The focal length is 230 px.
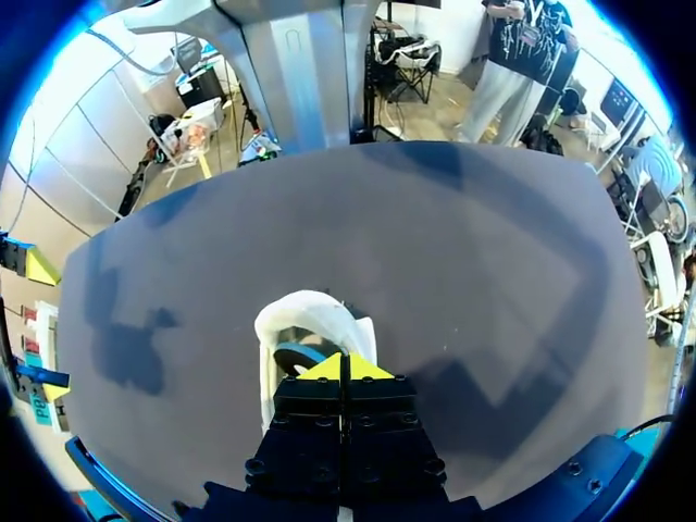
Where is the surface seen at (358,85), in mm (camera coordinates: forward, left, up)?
(506, -34, 516)

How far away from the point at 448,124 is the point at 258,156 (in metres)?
1.484

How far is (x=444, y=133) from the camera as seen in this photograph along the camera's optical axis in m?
1.411

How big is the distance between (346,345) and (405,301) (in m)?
0.125

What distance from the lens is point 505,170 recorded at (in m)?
0.289

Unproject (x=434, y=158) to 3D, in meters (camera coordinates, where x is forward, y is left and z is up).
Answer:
(0.297, -0.131, 0.161)

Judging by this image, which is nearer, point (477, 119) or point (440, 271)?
point (440, 271)

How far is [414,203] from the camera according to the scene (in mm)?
269

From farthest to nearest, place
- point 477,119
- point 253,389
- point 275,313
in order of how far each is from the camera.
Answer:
point 477,119 → point 253,389 → point 275,313

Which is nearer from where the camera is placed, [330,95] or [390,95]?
[330,95]

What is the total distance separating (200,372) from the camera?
208mm

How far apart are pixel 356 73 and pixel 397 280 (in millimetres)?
586

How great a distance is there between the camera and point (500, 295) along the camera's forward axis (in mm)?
222

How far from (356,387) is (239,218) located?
26.8 cm

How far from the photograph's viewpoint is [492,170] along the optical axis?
0.288 m

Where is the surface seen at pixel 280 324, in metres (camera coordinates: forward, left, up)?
(0.114, 0.034, -0.030)

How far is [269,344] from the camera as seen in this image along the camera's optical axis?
0.124 meters

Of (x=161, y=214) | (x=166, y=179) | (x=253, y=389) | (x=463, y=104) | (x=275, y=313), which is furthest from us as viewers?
(x=463, y=104)

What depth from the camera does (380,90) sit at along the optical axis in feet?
5.447

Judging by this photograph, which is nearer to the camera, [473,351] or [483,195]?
[473,351]

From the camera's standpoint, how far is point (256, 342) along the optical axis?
8.65 inches

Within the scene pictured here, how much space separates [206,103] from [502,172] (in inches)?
93.14

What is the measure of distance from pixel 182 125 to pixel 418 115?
2048mm
